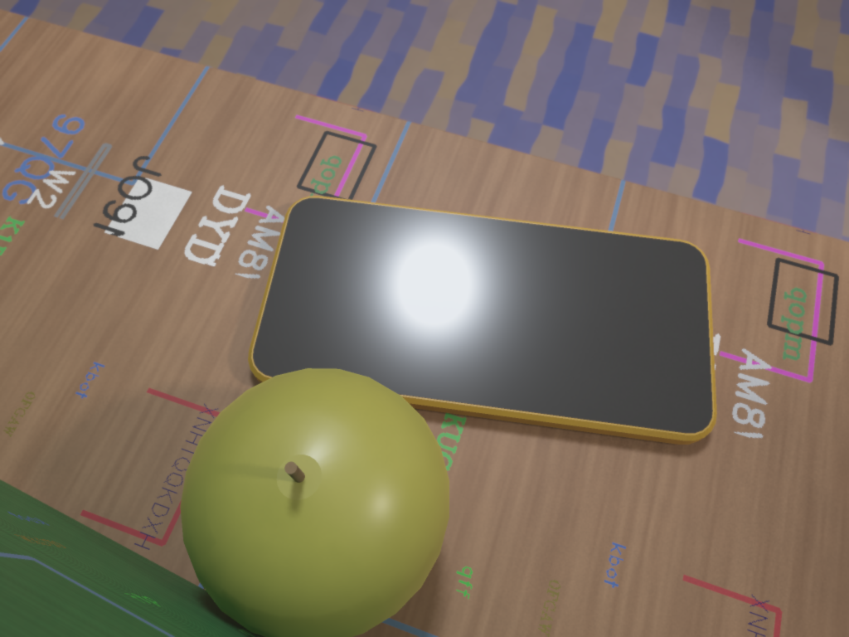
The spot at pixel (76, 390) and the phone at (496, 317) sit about 14 cm from each other.
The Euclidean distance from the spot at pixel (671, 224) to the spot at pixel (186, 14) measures 158 cm.
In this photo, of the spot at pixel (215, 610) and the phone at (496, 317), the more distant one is the phone at (496, 317).
